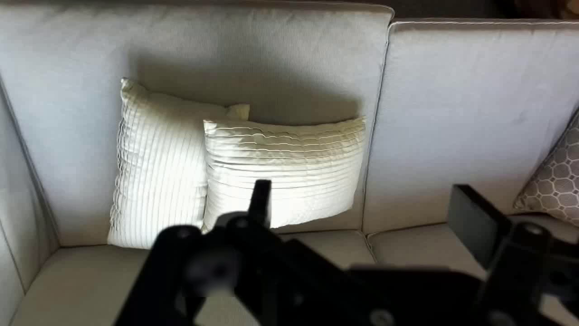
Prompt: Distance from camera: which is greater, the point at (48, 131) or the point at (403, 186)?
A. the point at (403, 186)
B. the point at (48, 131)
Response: A

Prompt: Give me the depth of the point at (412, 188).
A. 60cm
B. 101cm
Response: B

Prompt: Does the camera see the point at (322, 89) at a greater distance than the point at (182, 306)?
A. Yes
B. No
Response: A

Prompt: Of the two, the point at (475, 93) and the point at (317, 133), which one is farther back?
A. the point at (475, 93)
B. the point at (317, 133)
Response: A

